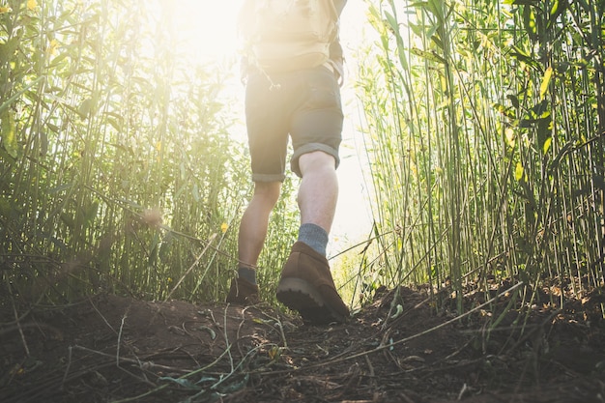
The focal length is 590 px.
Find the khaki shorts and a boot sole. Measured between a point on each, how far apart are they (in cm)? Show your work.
Khaki shorts: at (291, 119), depth ≈ 215.2 cm
Boot sole: at (306, 302), depth ≈ 173.4 cm
Offset in the image plane ≈ 60.1 cm
Depth offset = 215.2 - 173.4 = 41.8 cm
Straight-line distance = √(offset in the image plane² + depth offset²) = √(60.1² + 41.8²) = 73.2 cm
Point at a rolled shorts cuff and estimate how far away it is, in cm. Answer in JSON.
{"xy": [311, 150], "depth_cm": 197.0}
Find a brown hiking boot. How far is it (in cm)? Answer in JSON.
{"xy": [310, 287], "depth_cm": 173.1}
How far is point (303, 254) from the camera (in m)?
1.771
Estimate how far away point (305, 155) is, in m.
1.994
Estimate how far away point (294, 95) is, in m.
2.110
